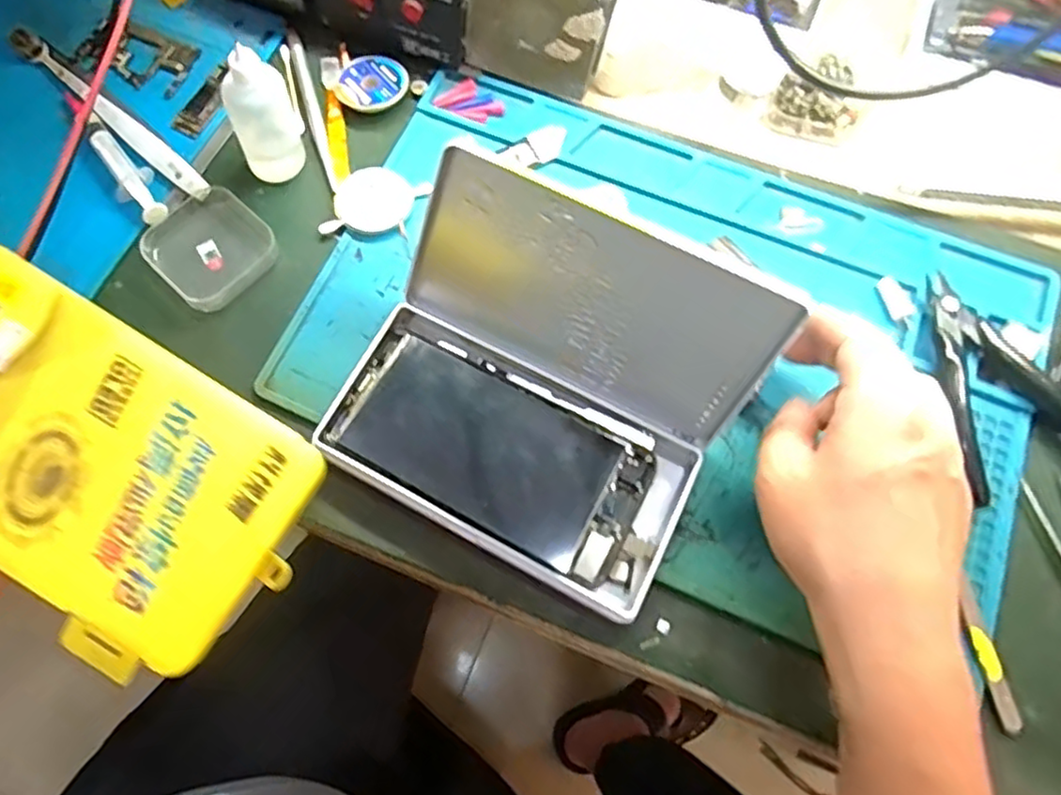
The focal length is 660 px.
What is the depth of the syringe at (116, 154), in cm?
39.5
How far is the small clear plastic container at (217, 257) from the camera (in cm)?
37.9
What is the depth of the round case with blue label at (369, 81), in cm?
41.5
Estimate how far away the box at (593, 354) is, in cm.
31.6
